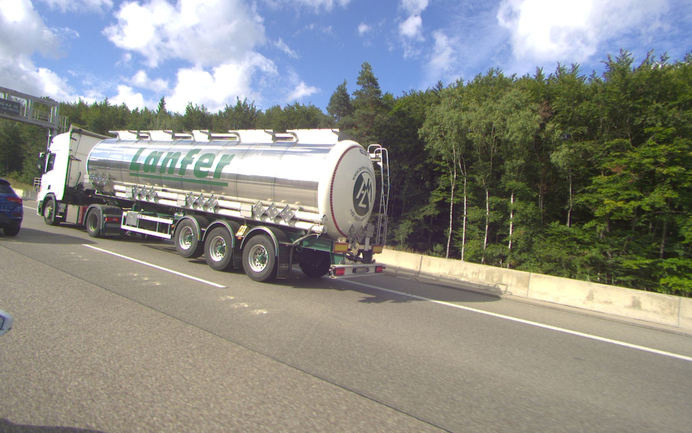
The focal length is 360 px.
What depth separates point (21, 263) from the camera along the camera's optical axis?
6699 millimetres

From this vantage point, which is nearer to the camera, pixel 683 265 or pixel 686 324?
pixel 686 324

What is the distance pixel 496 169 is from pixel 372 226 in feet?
89.6

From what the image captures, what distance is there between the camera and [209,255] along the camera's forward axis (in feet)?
29.8

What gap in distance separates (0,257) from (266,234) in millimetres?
5171

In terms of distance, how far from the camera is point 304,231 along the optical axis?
826 cm

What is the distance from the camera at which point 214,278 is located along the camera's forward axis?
784 centimetres

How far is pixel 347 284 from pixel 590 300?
22.9 feet

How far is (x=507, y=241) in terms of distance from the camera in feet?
112

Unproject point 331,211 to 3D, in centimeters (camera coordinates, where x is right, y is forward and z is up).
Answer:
(-36, 780, 31)

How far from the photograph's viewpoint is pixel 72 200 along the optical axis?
518 inches

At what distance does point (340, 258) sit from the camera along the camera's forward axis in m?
9.18

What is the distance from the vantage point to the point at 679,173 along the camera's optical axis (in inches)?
933

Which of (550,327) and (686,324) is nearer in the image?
(550,327)

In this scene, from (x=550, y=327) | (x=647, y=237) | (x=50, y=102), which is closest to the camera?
(x=550, y=327)

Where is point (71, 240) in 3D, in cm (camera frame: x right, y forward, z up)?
(-845, 1090, -41)

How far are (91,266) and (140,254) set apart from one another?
259cm

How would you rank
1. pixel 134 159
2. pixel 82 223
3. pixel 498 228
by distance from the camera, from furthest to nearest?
pixel 498 228
pixel 82 223
pixel 134 159

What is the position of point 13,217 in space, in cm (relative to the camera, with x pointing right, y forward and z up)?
(-801, 852, 19)

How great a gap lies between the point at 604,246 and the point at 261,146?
27.7m

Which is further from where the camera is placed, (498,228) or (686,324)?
(498,228)

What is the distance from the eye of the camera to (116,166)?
11.8 meters

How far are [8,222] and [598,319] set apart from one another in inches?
583
